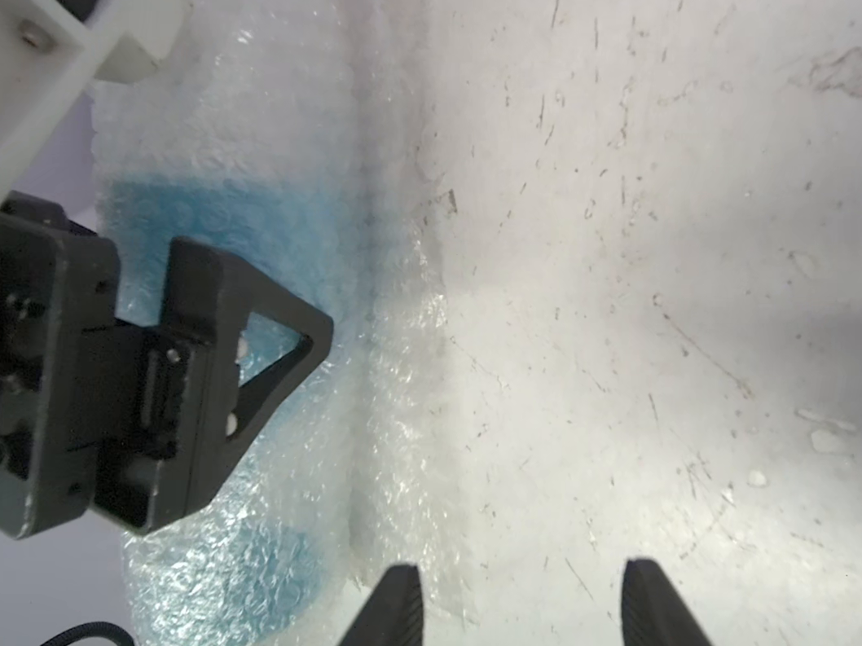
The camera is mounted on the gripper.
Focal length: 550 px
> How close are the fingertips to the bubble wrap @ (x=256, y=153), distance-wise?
16.4 centimetres
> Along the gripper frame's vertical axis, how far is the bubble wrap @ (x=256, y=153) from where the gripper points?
up by 3.9 centimetres
